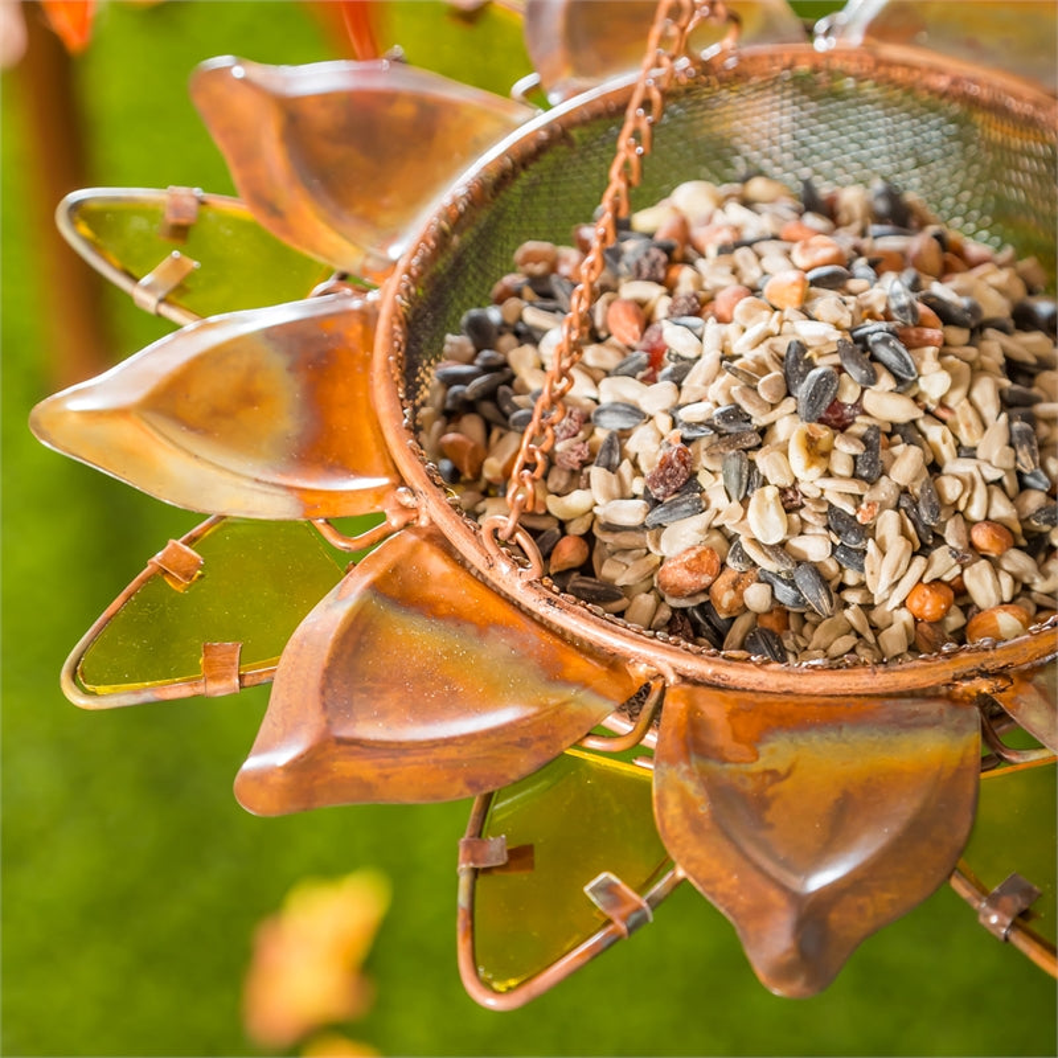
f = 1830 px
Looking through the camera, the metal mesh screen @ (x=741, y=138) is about 0.413 meters away.
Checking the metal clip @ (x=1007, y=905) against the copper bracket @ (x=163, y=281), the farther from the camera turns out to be the copper bracket.
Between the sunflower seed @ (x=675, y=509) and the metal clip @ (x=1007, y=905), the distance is 0.088 meters.
